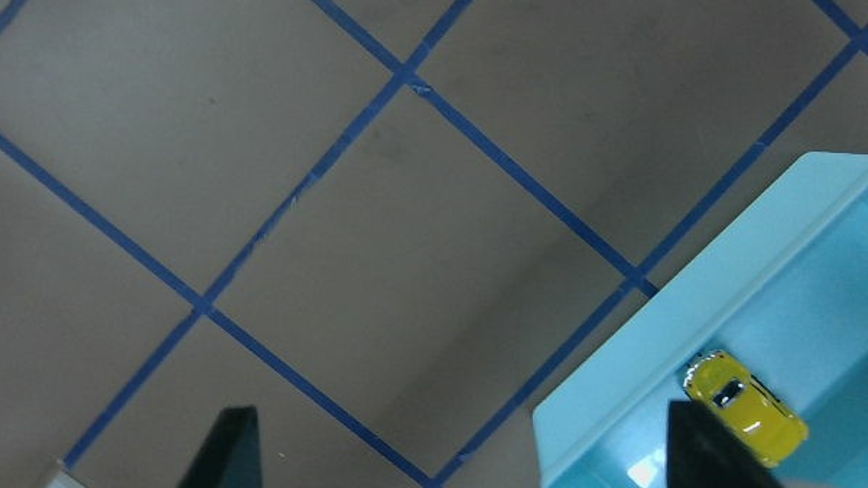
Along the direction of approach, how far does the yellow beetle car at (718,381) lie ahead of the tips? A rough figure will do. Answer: About 33 cm, forward only.
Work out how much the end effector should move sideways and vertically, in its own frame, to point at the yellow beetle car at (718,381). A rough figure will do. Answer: Move the gripper 22 cm right and 13 cm down.
